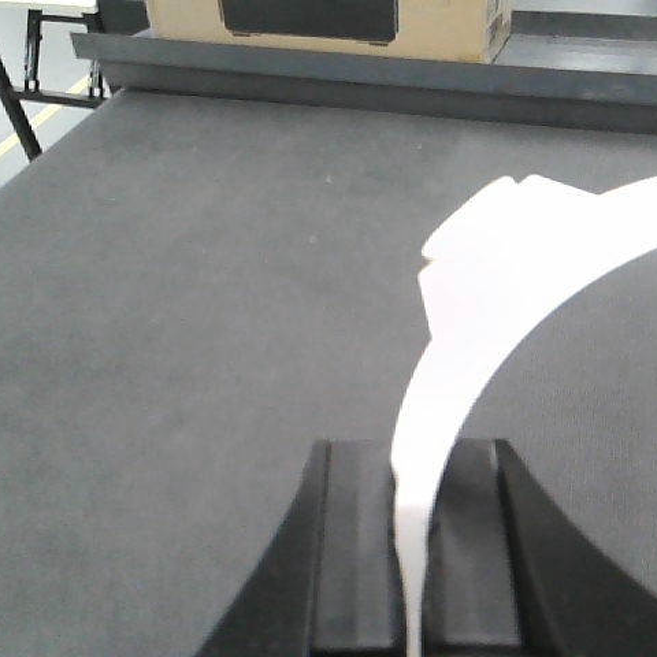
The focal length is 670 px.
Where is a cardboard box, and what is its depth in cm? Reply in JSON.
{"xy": [457, 30], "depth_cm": 85.6}
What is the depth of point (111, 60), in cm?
97.6
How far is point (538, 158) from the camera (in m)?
0.845
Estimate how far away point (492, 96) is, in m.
0.889
